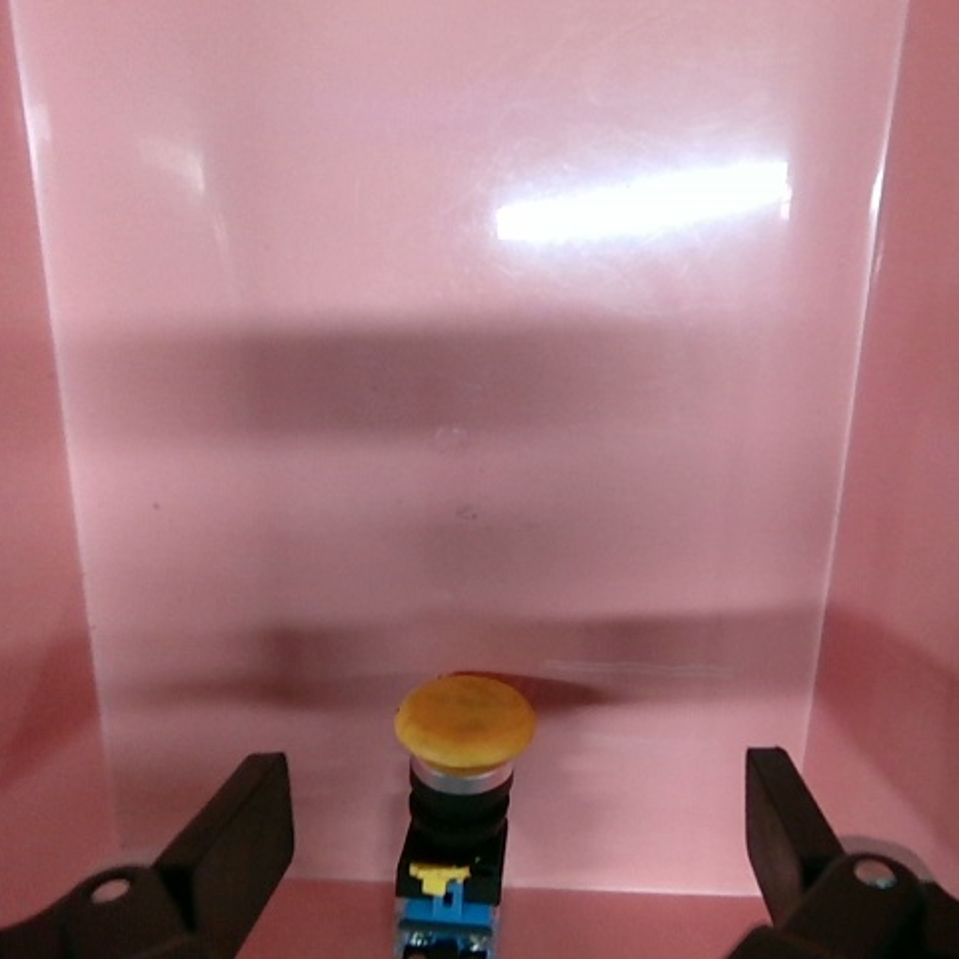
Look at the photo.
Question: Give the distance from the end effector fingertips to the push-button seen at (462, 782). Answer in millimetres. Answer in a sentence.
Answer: Distance from the claw tips to the push-button seen at (462, 782) is estimated at 50 mm.

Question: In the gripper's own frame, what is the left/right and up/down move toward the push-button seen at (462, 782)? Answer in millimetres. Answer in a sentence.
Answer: The sideways and vertical offset from the gripper's axis to the push-button seen at (462, 782) is 17 mm left and 25 mm down.

